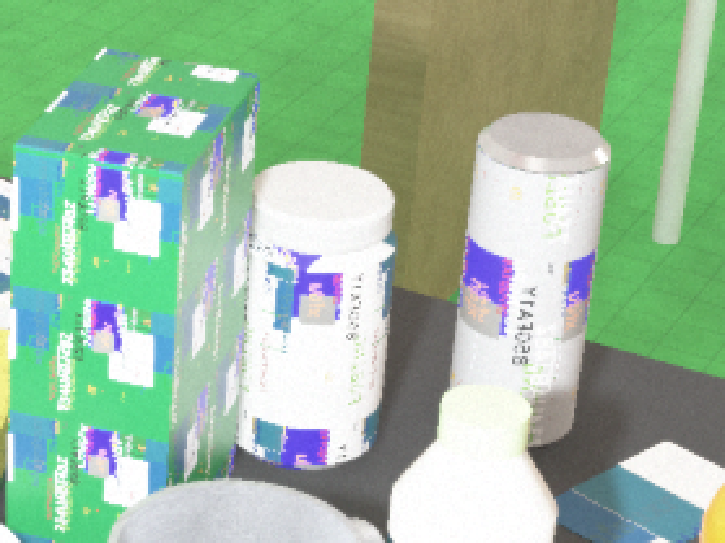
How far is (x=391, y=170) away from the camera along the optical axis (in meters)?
2.401

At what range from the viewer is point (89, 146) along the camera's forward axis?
3.032ft

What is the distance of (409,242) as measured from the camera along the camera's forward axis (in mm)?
2426

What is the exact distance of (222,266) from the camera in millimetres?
990

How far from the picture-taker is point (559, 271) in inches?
41.90

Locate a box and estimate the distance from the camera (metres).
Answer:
[126,297], 0.937 metres

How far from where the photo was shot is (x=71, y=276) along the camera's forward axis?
939 millimetres

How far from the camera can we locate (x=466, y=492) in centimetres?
88.2

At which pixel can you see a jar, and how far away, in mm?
(315, 315), 1039 mm

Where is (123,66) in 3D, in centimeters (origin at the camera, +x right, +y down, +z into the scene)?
(-9.0, -7.7, 99.0)

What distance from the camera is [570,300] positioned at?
107.4 cm
